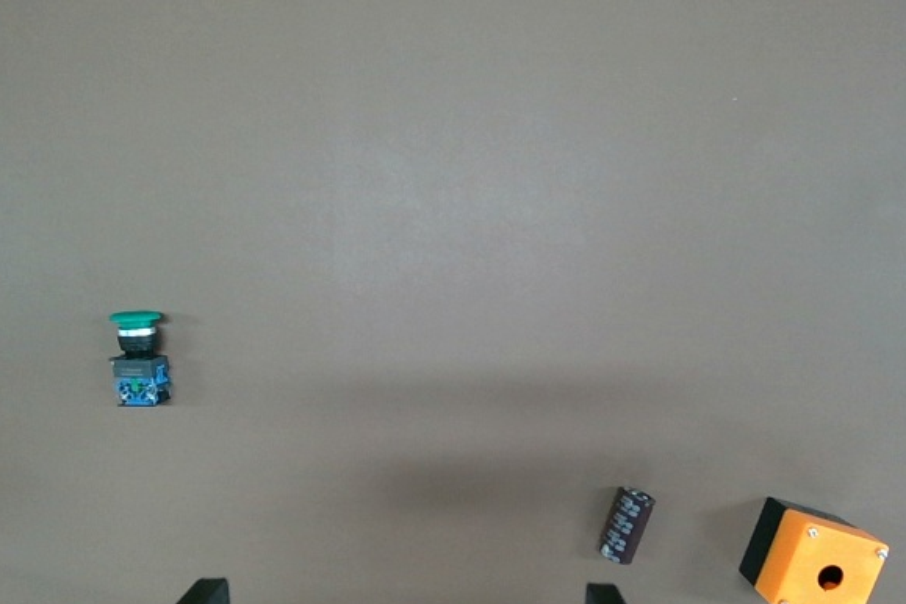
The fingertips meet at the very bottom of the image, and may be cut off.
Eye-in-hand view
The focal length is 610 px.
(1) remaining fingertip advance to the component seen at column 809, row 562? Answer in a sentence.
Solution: Looking down the gripper's axis, the fingertips are behind the component seen at column 809, row 562 by 30.6 cm.
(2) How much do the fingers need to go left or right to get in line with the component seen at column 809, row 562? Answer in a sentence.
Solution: The left-right offset of the component seen at column 809, row 562 with respect to the end effector is 30.2 cm to the right.
